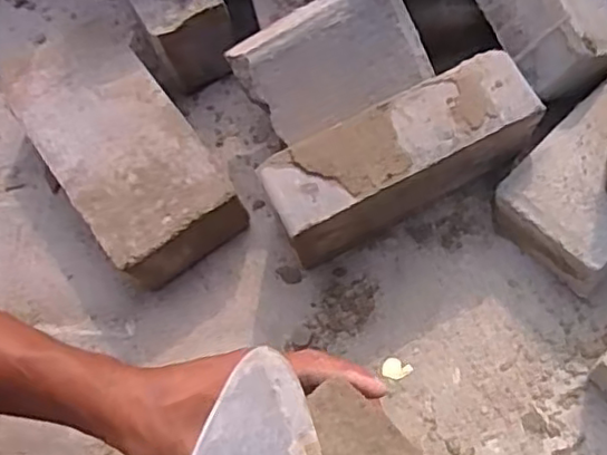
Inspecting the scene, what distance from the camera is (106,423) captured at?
1.268 ft

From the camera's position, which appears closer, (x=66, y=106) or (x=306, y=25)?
(x=306, y=25)

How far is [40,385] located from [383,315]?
0.884 ft

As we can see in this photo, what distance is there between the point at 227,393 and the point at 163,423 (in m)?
0.07

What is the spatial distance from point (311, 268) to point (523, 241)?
0.18 metres

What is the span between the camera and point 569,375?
519mm

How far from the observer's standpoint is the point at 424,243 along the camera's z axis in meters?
0.58

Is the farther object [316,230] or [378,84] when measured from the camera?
[378,84]

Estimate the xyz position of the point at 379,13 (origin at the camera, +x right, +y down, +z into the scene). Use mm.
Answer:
(59, -158, 528)

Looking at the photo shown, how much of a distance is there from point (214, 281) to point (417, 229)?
0.573 ft

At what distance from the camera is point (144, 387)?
39.1 centimetres

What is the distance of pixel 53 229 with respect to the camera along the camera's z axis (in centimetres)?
62.7

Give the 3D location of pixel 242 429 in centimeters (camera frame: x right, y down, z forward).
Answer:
(-2.7, 9.3, 31.9)

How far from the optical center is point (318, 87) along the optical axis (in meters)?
0.55

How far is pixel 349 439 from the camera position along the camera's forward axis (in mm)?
332

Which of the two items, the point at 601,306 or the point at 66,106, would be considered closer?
the point at 601,306

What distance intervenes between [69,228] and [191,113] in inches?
5.67

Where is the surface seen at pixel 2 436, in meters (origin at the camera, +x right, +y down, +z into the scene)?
(-0.224, 0.160, 0.553)

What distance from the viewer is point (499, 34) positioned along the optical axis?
1.861ft

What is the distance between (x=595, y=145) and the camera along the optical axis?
525 millimetres

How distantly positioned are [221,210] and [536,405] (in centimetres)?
28.8
